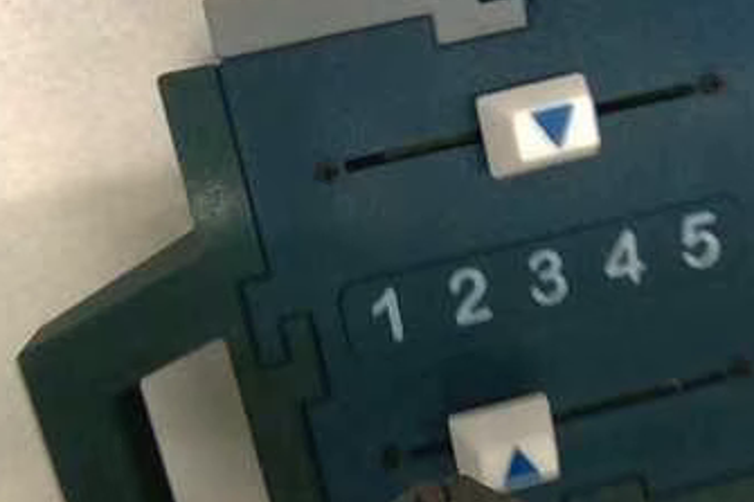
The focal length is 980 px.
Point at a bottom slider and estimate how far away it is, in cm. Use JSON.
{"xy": [505, 444], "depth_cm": 17.7}
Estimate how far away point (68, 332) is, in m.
0.17
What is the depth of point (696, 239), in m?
0.18
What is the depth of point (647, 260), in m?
0.18
